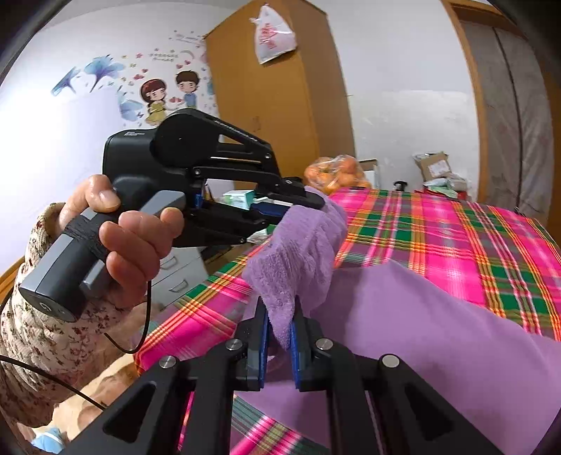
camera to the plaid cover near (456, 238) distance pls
About 325mm
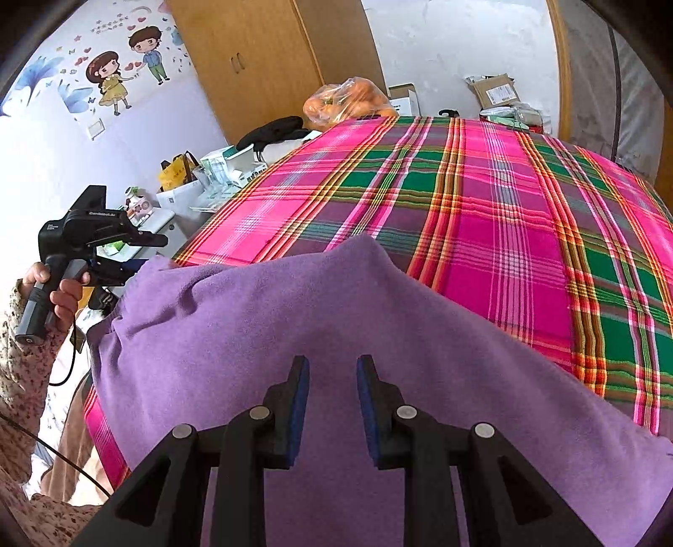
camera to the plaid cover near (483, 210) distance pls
About 202mm
